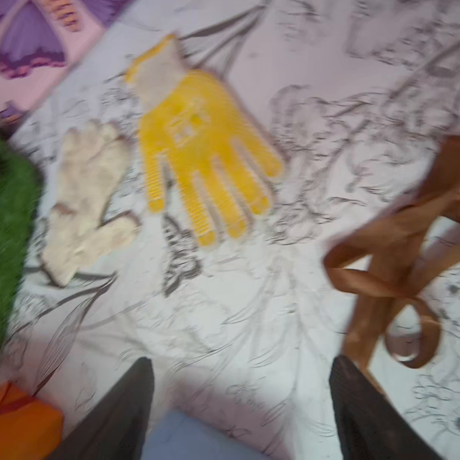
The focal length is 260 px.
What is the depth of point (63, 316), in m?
0.368
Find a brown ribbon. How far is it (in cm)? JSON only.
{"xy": [398, 273], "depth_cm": 20.9}
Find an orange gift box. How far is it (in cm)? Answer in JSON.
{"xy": [5, 425], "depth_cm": 32.8}
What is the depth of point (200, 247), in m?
0.285
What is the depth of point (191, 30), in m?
0.294
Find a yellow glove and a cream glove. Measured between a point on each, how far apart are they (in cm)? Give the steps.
Yellow glove: pixel (197, 133), depth: about 28.1 cm
Cream glove: pixel (97, 155), depth: about 33.0 cm
Offset in the image plane: about 13.5 cm
Depth offset = 33.0 - 28.1 = 4.9 cm
Distance = sqrt(offset in the image plane^2 + depth offset^2) = sqrt(13.5^2 + 4.9^2) = 14.4 cm
